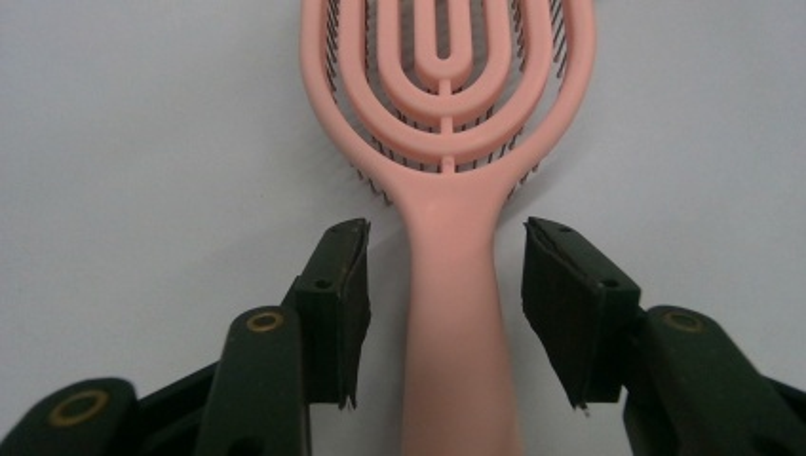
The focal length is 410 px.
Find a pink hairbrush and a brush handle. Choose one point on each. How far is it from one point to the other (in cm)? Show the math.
Pink hairbrush: pixel (432, 147), depth ≈ 10.1 cm
Brush handle: pixel (460, 411), depth ≈ 8.4 cm
Gap across the image ≈ 5.7 cm
Depth gap = 10.1 - 8.4 = 1.7 cm
Straight-line distance = sqrt(gap across the image^2 + depth gap^2) = sqrt(5.7^2 + 1.7^2) = 5.9 cm
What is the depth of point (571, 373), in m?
0.08
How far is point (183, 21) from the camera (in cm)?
14.4
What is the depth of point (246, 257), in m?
0.12
